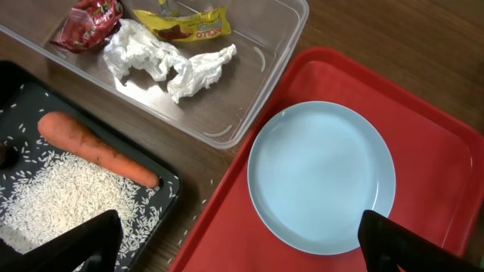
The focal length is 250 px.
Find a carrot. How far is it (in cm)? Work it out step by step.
Location: (94, 147)
Edge pixels: (41, 117), (146, 187)
Size in the image = √((146 − 41)² + (187 − 117)²) = 126 px
Real size ≈ 14.1 cm
Distance = focal length × real size ÷ size in the image = 250 × 14.1 ÷ 126 = 28.0 cm
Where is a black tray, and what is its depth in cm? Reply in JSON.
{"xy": [170, 185], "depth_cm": 30.3}
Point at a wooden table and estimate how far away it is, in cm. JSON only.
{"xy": [200, 208], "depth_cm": 30.3}
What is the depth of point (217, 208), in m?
0.299
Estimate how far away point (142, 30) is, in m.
0.314
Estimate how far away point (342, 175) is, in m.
0.318
